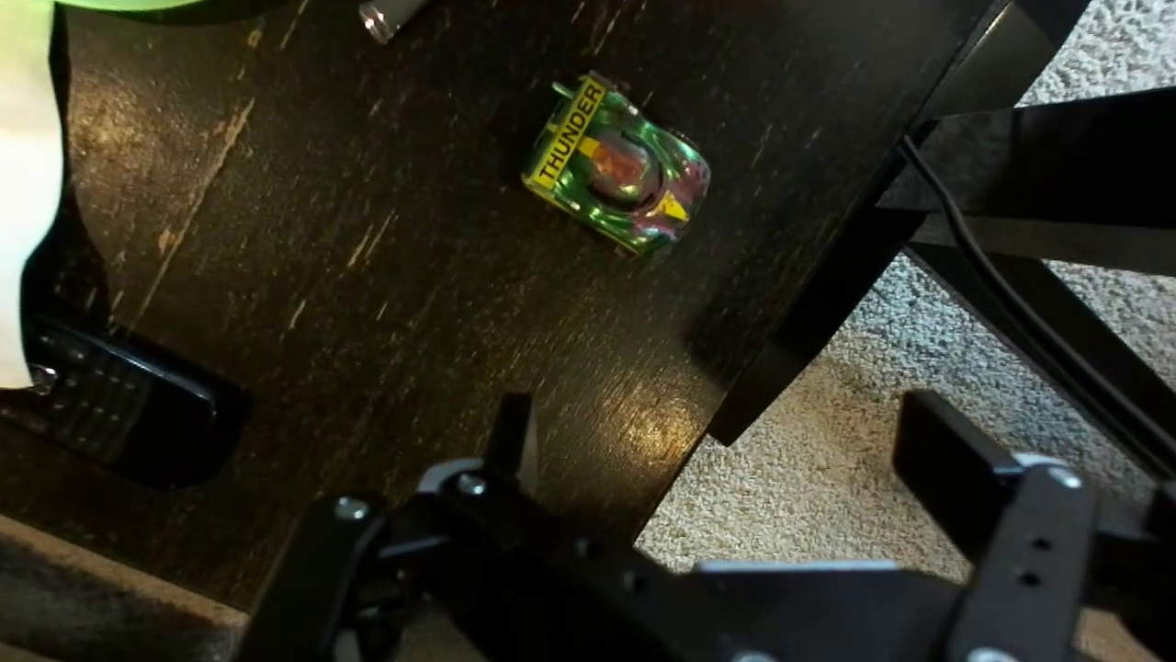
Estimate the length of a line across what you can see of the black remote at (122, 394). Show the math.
Actual size ≈ 5.9 cm
Opposite edges: (91, 461), (148, 340)
Size in pixels = √((148 - 91)² + (461 - 340)²) = 134 px
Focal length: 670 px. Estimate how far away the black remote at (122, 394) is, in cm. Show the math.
Distance from the camera = focal length · actual size / size in pixels = 670 · 5.9 / 134 = 29.5 cm
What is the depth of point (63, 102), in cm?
28.8
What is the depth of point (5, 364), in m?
0.28
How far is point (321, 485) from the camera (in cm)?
33.5
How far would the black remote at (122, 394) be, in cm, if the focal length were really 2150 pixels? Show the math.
Distance from the camera = focal length · actual size / size in pixels = 2150 · 5.9 / 134 = 94.7 cm
